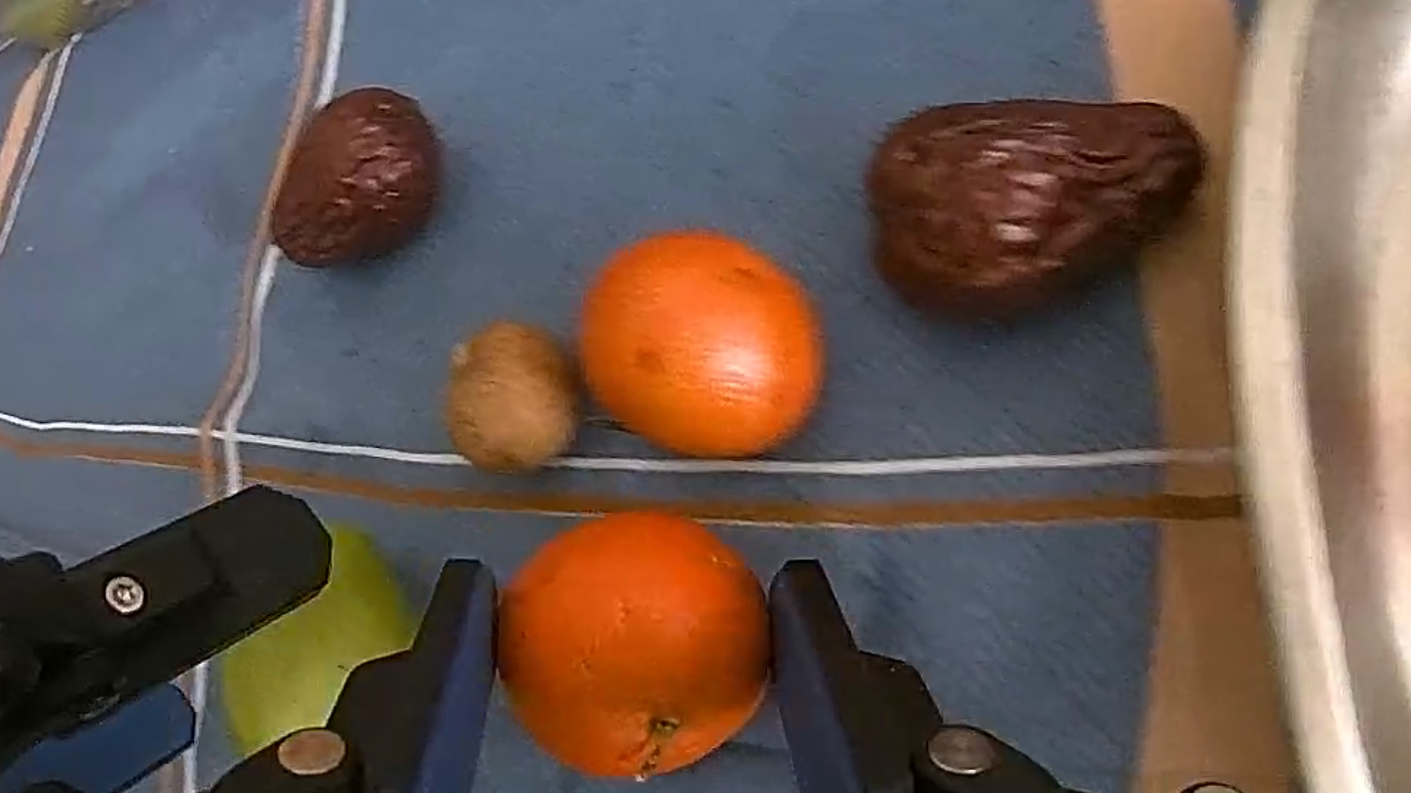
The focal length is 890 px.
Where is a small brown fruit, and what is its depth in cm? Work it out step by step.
Pixel: (511, 410)
Edges: (511, 322), (511, 471)
Apparent size = 471 - 322 = 149 px
True size ≈ 2.5 cm
Depth = focal length · true size / apparent size = 890 · 2.5 / 149 = 14.9 cm
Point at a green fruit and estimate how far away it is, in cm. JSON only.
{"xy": [284, 673], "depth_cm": 13.3}
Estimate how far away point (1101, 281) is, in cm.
12.5
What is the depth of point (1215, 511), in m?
0.107
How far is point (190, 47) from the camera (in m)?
0.271
